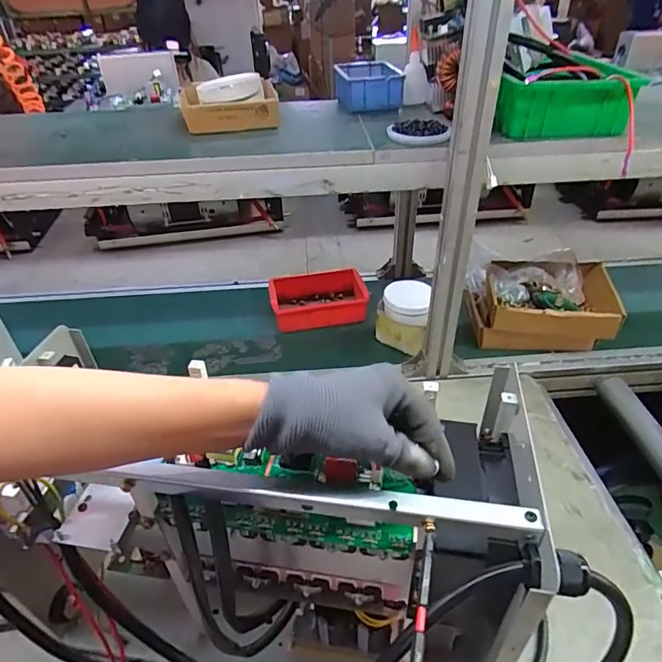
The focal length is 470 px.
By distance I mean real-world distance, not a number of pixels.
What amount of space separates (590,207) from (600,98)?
2.592 feet

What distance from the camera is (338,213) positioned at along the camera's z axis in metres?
1.383

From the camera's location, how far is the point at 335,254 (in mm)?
1222

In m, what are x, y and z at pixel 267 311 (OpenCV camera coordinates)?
(-0.140, -0.042, 1.025)

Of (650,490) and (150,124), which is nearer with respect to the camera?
(150,124)

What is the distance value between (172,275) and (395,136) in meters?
0.747

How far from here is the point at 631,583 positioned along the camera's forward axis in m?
0.567

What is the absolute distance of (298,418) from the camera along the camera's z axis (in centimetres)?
29.6

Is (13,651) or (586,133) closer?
(13,651)

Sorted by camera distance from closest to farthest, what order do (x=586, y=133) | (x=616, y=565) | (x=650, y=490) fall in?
(x=616, y=565), (x=586, y=133), (x=650, y=490)

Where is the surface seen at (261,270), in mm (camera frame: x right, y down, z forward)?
(-182, -159, 1226)

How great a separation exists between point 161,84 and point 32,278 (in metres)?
0.598

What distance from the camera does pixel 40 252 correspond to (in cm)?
129.7

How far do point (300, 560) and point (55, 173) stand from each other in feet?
1.902

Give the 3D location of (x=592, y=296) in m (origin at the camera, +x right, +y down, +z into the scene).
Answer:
(0.505, -0.067, 0.905)

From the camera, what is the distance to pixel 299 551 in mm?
421

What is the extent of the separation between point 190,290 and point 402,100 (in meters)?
0.632

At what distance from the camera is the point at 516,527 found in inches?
12.04

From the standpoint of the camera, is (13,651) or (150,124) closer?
(13,651)

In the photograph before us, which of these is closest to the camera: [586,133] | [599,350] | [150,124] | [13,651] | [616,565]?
[13,651]

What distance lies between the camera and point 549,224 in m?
1.326

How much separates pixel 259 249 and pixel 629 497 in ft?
4.451

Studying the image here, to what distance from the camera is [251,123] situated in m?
0.727
